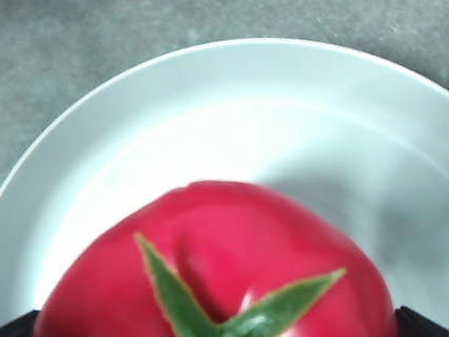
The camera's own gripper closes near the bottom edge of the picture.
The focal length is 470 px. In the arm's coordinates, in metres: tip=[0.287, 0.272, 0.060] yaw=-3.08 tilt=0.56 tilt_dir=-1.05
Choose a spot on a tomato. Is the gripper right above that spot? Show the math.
Tomato: pixel (221, 304)
Where the gripper would land: (223, 323)
Gap right in the picture ≈ 0.010 m
Gap up in the picture ≈ 0.008 m
Picture right, in the arm's axes = (cos(yaw), sin(yaw)) = (cos(-3.08), sin(-3.08)) = (-0.998, -0.062)
Picture up, in the arm's axes = (-sin(yaw), cos(yaw)) = (0.062, -0.998)
Move = gap right × picture right + gap up × picture up = 0.010 × (-0.998, -0.062) + 0.008 × (0.062, -0.998) = (-0.009, -0.009) m
Target = tip + move = (0.287, 0.272) + (-0.009, -0.009) = (0.278, 0.263) m
Length of the move = √((-0.009)² + (-0.009)²) = 0.013 m
Lined up (within 0.02 m)? 0.013 < 0.02, so yes
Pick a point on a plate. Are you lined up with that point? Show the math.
Plate: pixel (86, 117)
Where the gripper would land: (223, 323)
Gap right in the picture ≈ -0.050 m
Gap up in the picture ≈ 0.063 m
Picture right, in the arm's axes = (cos(yaw), sin(yaw)) = (cos(-3.08), sin(-3.08)) = (-0.998, -0.062)
Picture up, in the arm's axes = (-sin(yaw), cos(yaw)) = (0.062, -0.998)
Move = gap right × picture right + gap up × picture up = -0.050 × (-0.998, -0.062) + 0.063 × (0.062, -0.998) = (0.054, -0.060) m
Target = tip + move = (0.287, 0.272) + (0.054, -0.060) = (0.341, 0.212) m
Length of the move = √(0.054² + (-0.060)²) = 0.081 m
Lined up (within 0.02 m)? 0.081 ≥ 0.02, so no
